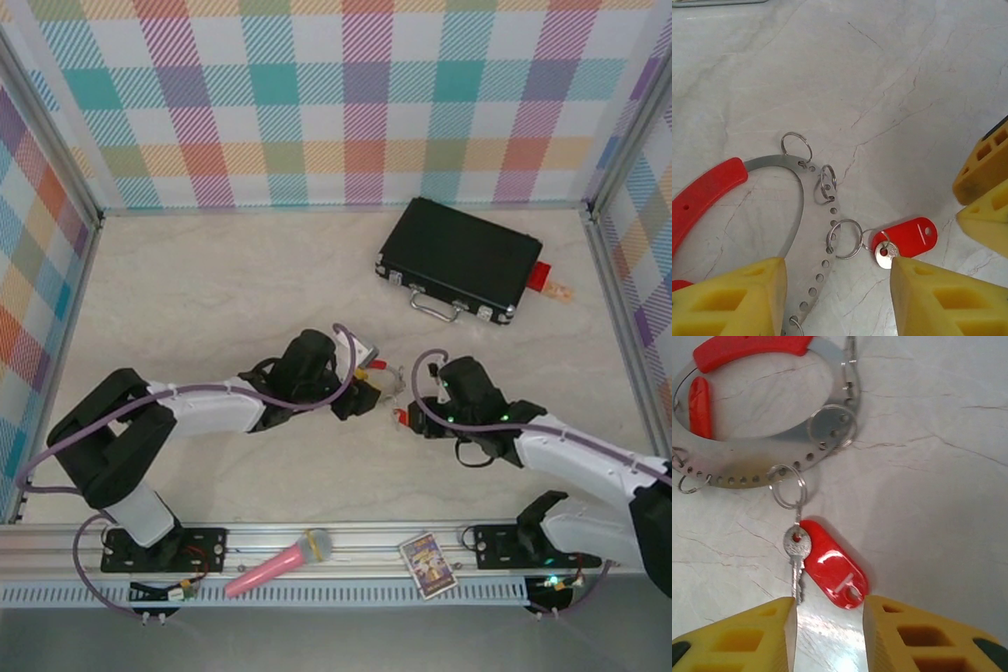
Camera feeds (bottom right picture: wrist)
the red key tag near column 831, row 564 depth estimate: 130 mm
